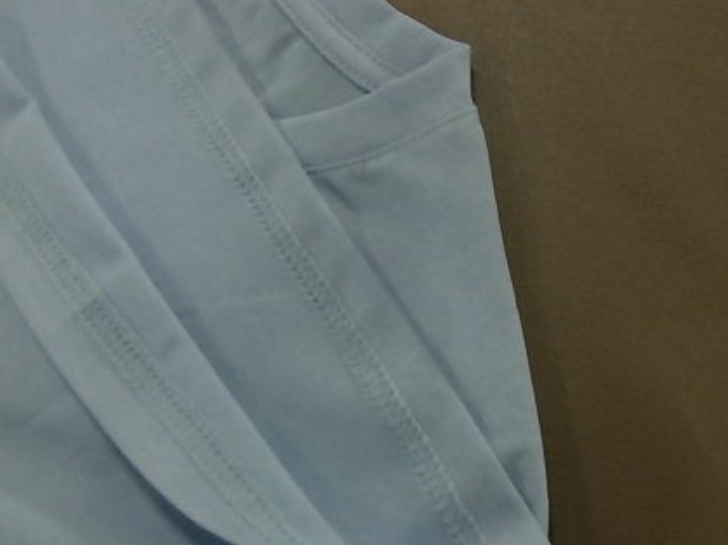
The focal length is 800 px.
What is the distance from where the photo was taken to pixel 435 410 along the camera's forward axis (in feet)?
0.670

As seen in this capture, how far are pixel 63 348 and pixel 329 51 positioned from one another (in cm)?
11.4

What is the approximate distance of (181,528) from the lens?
0.211m

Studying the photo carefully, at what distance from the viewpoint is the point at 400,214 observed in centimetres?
22.0

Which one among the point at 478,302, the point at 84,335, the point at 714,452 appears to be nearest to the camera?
the point at 714,452

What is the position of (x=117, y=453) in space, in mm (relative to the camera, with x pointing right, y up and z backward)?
(-67, -49, -221)

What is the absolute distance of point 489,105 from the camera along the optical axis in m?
0.223

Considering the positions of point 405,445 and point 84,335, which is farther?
point 84,335

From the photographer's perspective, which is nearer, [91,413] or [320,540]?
[320,540]

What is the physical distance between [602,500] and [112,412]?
131mm

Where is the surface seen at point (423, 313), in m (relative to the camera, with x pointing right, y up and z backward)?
(0.016, -0.011, -0.212)

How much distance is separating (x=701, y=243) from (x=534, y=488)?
0.075 metres

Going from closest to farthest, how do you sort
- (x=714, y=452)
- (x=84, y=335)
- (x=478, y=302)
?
(x=714, y=452) < (x=478, y=302) < (x=84, y=335)

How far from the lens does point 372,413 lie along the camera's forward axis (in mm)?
208

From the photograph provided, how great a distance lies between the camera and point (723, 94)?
0.209 metres

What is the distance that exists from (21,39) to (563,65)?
0.560 feet

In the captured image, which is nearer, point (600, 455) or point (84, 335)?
point (600, 455)

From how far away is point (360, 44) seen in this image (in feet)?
0.773

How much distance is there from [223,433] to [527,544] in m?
0.083

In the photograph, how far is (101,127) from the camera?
24.8 centimetres

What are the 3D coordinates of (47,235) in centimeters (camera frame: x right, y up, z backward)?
(-9.3, 1.1, -24.2)

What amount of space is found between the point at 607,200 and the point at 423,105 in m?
0.057

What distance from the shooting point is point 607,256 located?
20.6cm
